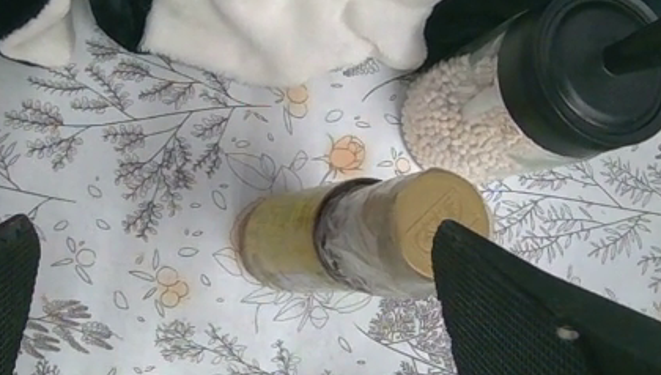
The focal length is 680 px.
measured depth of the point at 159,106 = 30.6 centimetres.
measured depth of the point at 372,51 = 32.9 centimetres.
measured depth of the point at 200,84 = 31.3 centimetres.
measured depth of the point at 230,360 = 30.5 centimetres.
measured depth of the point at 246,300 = 31.0 centimetres.
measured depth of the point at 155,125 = 30.4 centimetres.
